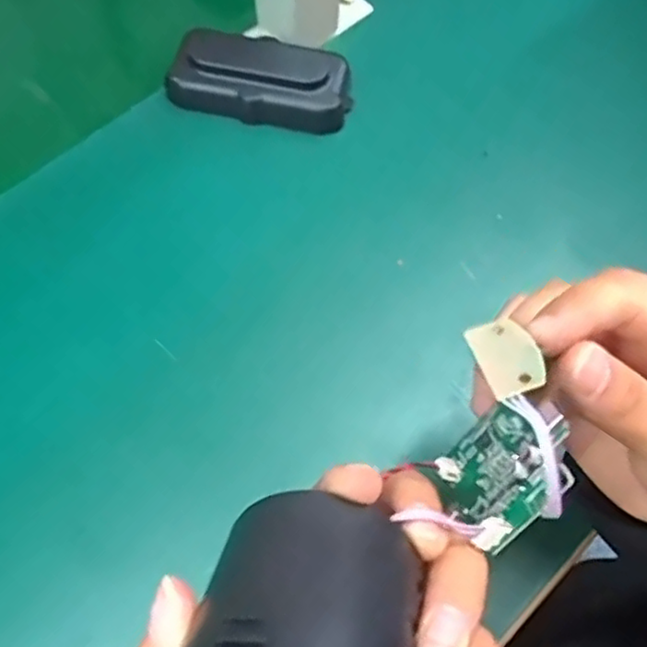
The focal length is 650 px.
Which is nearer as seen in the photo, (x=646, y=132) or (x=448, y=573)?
(x=448, y=573)

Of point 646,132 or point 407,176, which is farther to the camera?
point 407,176

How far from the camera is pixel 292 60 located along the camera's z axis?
0.382 metres

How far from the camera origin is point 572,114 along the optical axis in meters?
0.557

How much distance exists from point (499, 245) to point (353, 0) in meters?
0.266

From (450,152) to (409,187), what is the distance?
0.048 metres

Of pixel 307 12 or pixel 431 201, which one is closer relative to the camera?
pixel 307 12

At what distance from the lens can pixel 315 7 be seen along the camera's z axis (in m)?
0.387

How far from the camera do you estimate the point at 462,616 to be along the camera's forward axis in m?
0.156

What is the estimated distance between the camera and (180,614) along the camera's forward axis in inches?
6.09

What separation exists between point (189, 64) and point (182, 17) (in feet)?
0.524

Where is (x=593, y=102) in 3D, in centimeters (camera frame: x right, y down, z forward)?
(22.4, -18.3, 54.1)

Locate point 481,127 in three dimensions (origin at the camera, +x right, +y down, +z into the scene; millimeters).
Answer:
(142, -175, 584)

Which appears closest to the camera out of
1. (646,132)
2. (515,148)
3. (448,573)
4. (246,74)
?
(448,573)

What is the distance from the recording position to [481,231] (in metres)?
0.605

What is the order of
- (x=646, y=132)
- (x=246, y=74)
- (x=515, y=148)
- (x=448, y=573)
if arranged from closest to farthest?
(x=448, y=573)
(x=246, y=74)
(x=646, y=132)
(x=515, y=148)

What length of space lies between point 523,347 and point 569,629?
0.254 meters

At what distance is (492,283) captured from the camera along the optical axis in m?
0.600

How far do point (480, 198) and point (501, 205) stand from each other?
2.0cm

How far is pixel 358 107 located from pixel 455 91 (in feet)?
0.282

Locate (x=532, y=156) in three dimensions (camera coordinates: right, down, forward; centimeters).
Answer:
(18.8, -15.0, 58.6)

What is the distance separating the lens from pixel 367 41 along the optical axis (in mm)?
544

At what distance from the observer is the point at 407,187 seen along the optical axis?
60.1 centimetres
